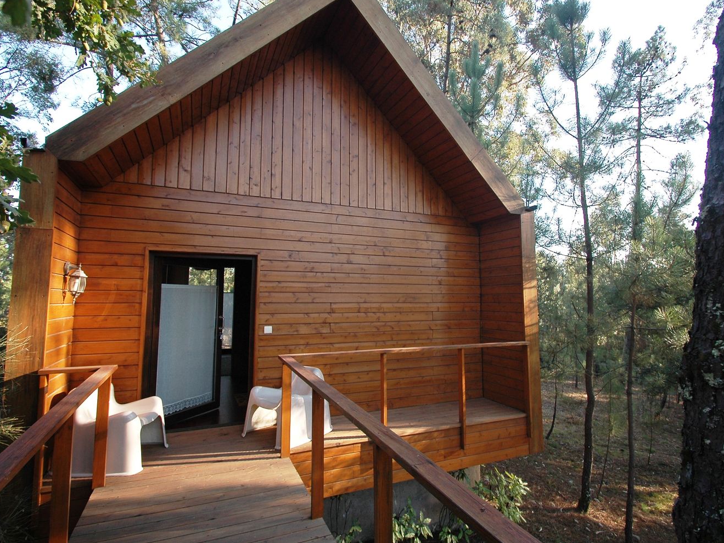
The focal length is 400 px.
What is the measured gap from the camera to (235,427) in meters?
4.23

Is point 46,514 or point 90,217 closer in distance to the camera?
point 46,514

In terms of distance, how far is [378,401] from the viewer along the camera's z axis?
16.2ft

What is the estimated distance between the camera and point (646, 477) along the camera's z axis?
7424mm

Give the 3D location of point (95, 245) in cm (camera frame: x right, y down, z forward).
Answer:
(-259, -25, 390)

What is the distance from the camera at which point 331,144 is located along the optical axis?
5028mm

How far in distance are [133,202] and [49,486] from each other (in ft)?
8.27

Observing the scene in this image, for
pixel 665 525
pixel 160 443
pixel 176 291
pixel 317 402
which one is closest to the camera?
pixel 317 402

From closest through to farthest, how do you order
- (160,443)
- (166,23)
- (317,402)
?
1. (317,402)
2. (160,443)
3. (166,23)

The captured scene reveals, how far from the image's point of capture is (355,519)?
4809 mm

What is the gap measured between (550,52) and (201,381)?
25.3 feet

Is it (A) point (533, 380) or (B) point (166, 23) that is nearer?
(A) point (533, 380)

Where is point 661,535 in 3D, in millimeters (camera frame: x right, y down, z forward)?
(4187, 3678, 5751)

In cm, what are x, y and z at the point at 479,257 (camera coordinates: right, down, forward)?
(167, -20, 577)

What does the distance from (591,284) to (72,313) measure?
22.9 feet

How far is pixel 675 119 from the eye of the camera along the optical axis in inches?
287

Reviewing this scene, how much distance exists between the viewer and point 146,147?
3.99m

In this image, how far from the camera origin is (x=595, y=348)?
21.3ft

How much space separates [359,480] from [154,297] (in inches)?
108

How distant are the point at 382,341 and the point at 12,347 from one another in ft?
11.6

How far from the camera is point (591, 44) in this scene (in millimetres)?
6569

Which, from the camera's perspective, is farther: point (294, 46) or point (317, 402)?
point (294, 46)

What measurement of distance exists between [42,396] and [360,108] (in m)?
4.48
